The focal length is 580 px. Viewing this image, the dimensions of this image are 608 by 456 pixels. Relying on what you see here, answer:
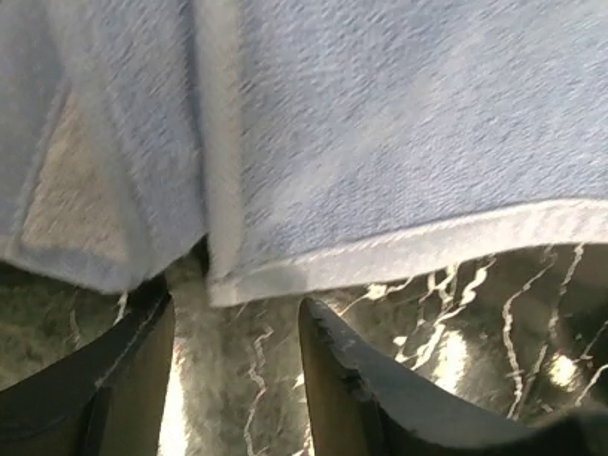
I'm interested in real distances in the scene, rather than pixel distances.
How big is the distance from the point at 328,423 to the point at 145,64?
79 millimetres

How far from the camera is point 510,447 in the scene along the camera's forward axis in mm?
43

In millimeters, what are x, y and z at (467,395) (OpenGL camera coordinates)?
(61, -64, -226)

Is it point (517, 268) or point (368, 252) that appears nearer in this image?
point (368, 252)

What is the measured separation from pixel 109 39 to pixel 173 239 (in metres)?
0.048

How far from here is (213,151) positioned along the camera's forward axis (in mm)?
125

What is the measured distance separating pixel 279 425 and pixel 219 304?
2.39 inches

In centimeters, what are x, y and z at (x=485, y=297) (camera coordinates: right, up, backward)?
(6.0, -2.3, -20.2)

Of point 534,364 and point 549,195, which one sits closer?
point 549,195

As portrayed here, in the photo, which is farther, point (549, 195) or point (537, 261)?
point (537, 261)

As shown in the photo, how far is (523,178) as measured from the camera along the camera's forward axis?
163 mm

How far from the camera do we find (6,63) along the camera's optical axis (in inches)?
4.11

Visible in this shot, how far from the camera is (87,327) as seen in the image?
14.2 centimetres

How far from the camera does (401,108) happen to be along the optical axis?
0.138 metres

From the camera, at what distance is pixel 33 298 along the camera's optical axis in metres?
0.132

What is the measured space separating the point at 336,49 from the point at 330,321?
58 mm

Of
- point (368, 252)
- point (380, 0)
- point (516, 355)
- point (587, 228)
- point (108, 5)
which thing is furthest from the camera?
point (516, 355)

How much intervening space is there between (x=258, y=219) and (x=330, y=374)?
43 millimetres

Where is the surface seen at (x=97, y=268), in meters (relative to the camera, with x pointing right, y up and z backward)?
(-0.049, -0.010, -0.134)

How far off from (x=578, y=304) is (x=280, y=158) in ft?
0.493

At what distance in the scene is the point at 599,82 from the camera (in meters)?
0.156

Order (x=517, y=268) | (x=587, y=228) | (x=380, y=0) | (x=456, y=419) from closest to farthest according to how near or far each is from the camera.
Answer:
(x=456, y=419)
(x=380, y=0)
(x=587, y=228)
(x=517, y=268)

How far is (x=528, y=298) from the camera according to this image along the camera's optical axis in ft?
0.698
